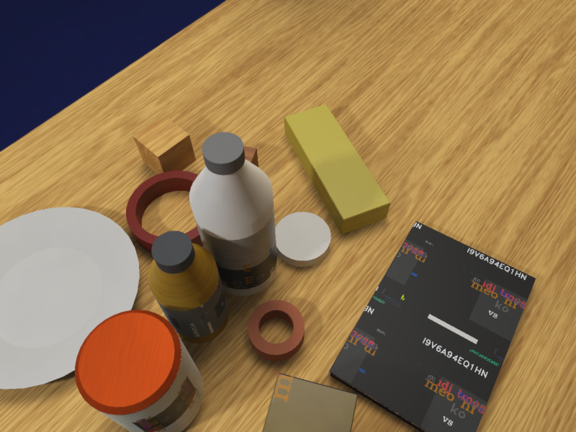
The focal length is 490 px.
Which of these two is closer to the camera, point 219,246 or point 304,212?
point 219,246

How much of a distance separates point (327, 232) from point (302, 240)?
28 mm

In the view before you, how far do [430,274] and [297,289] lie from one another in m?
0.132

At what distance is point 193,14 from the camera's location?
1.881 m

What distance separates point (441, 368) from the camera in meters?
0.430

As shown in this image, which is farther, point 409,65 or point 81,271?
point 409,65

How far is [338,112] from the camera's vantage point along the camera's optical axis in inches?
24.42

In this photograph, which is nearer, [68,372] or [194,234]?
[68,372]

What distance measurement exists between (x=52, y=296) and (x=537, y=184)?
1.753 ft

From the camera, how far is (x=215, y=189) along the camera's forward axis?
0.364m

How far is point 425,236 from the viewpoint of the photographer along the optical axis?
50.4 cm

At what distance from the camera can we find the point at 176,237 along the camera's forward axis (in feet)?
1.204

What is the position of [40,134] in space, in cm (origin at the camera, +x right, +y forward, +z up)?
(-30.7, 60.5, 10.2)

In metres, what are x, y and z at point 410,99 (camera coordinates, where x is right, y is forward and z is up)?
(0.159, 0.632, 0.152)

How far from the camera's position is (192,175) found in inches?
21.12

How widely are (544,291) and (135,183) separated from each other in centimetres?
45.1

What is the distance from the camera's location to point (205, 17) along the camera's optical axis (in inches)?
28.84
